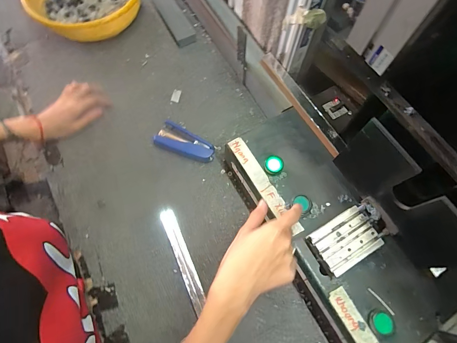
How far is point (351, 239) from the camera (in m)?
0.367
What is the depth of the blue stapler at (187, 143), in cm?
51.6
